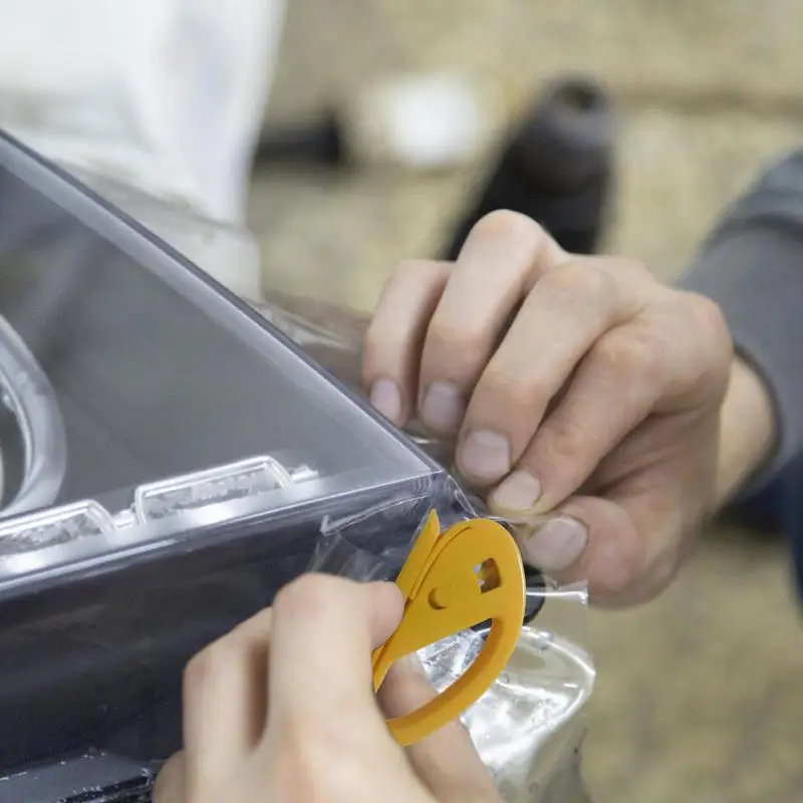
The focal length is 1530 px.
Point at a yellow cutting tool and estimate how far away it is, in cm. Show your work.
Position in the image: (452, 607)
Endpoints: (418, 740), (484, 519)
Size in the image = √((484 - 418)² + (740 - 519)²) = 231 px
Physical size ≈ 7.0 cm
Distance = focal length × physical size / size in the image = 1530 × 7.0 / 231 = 46.4 cm
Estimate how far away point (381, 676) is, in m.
0.467
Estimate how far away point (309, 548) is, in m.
0.469
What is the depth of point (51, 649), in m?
0.451
